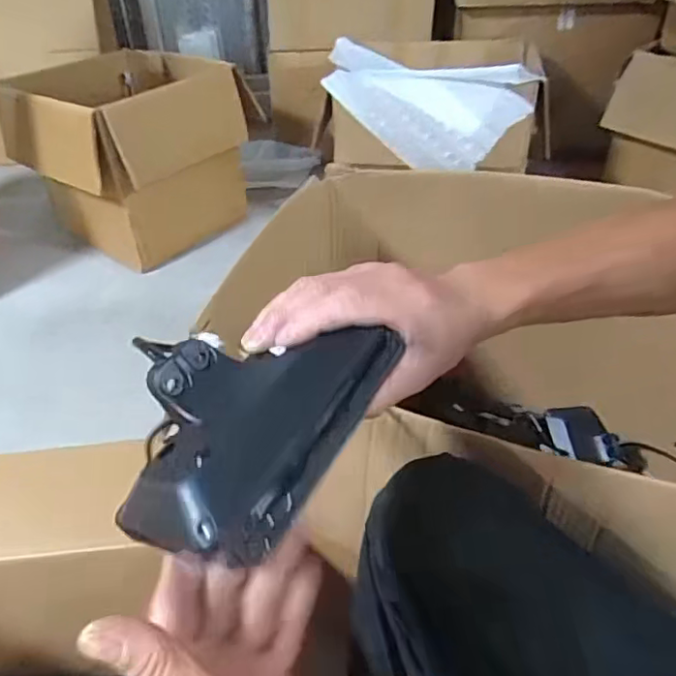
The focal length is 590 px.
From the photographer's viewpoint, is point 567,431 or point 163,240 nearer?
point 567,431

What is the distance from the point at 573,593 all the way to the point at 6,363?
1.367 metres

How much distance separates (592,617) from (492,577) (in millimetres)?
70

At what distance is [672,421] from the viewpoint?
0.939 meters

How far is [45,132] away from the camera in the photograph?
1496 mm

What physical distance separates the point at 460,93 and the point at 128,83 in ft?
3.698

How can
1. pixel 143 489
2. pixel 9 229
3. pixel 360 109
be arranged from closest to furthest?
pixel 143 489 < pixel 360 109 < pixel 9 229

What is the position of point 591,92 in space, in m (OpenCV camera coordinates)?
(0.879, -0.857, 2.069)

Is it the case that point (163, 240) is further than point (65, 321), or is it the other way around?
point (163, 240)

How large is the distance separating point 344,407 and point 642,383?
31.73 inches

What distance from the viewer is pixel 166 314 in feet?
5.240

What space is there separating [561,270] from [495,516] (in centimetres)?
19.3

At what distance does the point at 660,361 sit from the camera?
0.909m

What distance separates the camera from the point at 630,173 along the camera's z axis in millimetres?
1951

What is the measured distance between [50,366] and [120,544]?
99.8cm

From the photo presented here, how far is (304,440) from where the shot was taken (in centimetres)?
29.5

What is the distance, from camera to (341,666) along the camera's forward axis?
691 mm

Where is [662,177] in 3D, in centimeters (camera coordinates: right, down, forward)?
(100.9, -50.2, 187.7)

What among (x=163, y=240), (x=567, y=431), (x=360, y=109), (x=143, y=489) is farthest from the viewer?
(x=163, y=240)

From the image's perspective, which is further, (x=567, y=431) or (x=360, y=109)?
(x=360, y=109)

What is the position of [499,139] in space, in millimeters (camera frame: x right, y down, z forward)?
(397, -492, 1462)

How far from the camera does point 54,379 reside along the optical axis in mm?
1404

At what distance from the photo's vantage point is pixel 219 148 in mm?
1681
